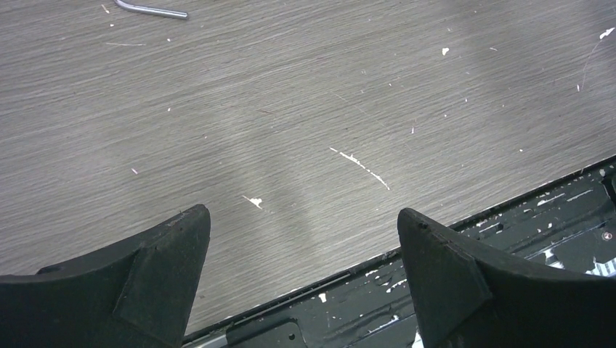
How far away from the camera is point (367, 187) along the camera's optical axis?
1.113ft

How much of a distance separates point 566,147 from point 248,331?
428 mm

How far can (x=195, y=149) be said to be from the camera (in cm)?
31.5

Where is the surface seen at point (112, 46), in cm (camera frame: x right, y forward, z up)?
(-19.4, 30.9, 13.0)

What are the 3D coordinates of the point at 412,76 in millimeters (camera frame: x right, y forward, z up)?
(120, 356, 114)

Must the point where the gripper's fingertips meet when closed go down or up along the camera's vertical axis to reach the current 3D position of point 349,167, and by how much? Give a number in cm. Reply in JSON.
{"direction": "up", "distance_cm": 2.7}

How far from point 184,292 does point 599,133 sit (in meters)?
0.50

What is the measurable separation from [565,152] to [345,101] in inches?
11.14

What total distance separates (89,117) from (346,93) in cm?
26.0

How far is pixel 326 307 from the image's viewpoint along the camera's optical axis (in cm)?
32.3

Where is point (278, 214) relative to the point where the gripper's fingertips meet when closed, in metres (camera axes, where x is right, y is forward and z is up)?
(-0.028, 0.174, -0.021)

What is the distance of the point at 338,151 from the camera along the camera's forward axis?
337 millimetres

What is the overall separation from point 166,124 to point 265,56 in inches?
4.87

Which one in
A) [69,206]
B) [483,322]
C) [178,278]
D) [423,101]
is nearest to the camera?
[483,322]

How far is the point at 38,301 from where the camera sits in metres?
0.06

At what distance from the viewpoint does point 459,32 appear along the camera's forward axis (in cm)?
36.9

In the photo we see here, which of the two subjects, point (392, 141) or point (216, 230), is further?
point (392, 141)

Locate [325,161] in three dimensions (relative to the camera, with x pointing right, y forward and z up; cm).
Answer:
(1.9, 33.4, 1.6)

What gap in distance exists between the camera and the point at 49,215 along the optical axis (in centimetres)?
29.1

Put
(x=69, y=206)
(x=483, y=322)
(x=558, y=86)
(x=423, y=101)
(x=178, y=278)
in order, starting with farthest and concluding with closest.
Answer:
(x=558, y=86)
(x=423, y=101)
(x=69, y=206)
(x=178, y=278)
(x=483, y=322)

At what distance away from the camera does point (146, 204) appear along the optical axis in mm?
304

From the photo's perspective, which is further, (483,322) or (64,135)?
(64,135)

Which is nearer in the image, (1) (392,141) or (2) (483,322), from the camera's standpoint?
(2) (483,322)

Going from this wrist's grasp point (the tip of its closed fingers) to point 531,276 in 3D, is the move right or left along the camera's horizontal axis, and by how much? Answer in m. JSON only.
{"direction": "right", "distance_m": 0.050}

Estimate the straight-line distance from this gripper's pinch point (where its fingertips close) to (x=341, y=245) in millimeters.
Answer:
193

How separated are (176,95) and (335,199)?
0.641 ft

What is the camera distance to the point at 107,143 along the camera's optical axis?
0.992 ft
